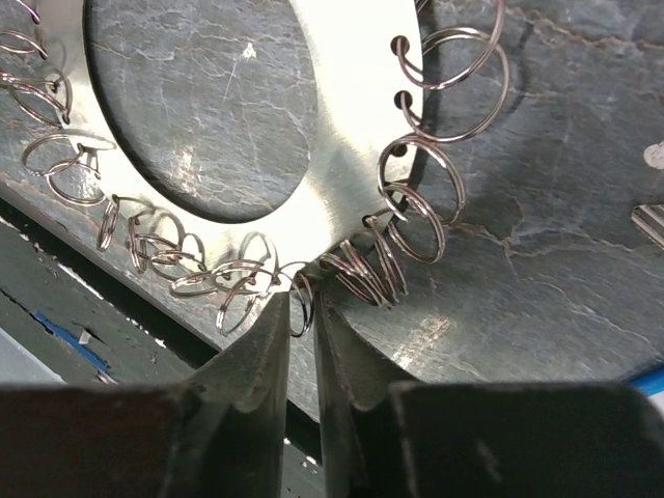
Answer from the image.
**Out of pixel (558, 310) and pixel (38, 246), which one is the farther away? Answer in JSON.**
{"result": "pixel (38, 246)"}

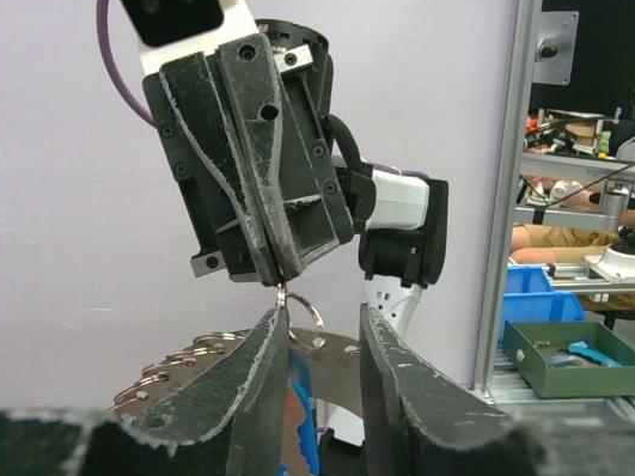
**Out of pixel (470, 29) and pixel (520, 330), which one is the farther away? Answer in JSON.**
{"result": "pixel (520, 330)"}

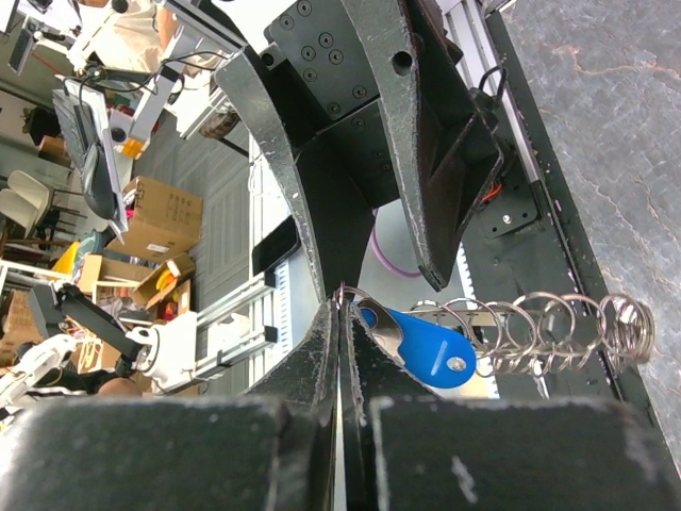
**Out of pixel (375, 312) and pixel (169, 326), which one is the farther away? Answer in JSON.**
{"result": "pixel (169, 326)"}

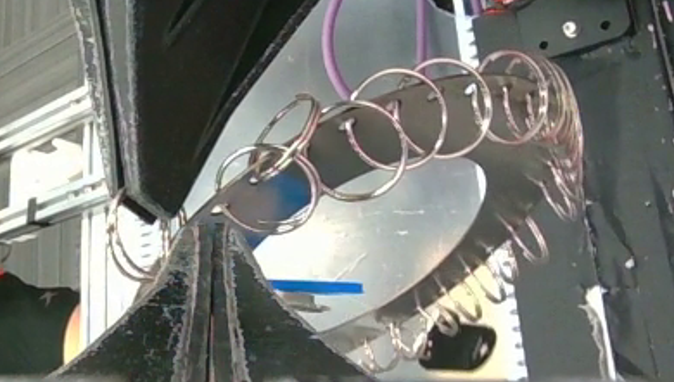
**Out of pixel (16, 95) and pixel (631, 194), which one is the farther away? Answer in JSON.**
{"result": "pixel (16, 95)"}

